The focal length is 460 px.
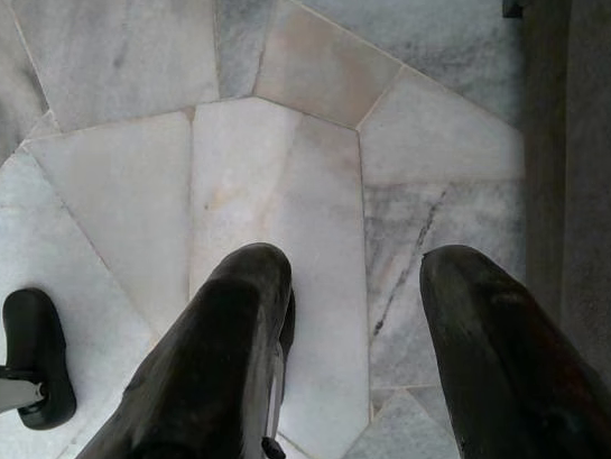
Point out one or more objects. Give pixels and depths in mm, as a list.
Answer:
- marble floor (287, 192): 647 mm

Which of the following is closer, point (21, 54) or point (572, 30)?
point (572, 30)

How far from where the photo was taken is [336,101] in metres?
0.65

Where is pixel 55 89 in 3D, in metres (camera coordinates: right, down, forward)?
(-0.358, -0.201, 0.658)

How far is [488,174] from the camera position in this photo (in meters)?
0.64

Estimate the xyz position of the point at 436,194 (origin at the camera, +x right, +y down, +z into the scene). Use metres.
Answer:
(0.188, -0.049, 0.642)

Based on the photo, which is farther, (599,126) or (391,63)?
(391,63)

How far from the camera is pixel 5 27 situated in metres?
0.66

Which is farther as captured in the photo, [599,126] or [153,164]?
[153,164]

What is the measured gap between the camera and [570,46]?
376mm

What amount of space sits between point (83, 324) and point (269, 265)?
66.0 cm

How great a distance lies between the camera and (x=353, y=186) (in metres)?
0.64

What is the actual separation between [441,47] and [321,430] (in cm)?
57.5

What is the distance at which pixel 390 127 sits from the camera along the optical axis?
25.30 inches

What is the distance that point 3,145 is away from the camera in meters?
0.66

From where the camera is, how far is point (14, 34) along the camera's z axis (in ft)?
2.16

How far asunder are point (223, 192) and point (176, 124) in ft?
0.39

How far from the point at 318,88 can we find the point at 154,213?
0.30 m
